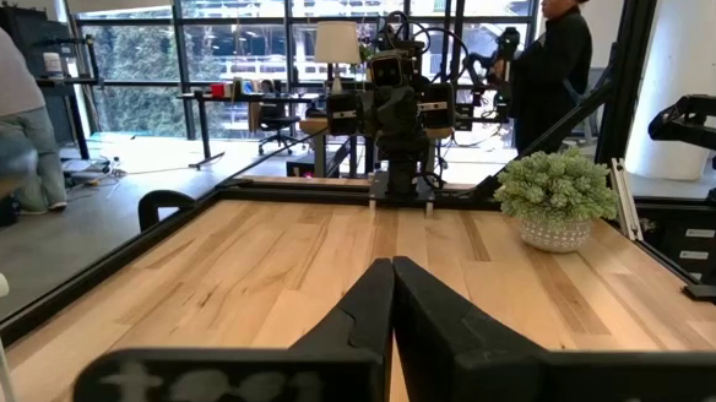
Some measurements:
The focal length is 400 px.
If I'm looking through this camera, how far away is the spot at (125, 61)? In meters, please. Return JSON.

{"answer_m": 4.052}

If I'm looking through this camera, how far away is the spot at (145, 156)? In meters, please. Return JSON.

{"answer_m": 4.050}

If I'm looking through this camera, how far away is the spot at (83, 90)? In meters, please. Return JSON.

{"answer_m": 4.137}

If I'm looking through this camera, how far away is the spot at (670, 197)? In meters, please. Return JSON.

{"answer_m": 0.722}

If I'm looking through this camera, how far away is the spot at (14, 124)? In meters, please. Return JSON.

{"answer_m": 2.507}

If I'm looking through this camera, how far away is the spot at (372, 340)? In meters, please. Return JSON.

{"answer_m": 0.063}

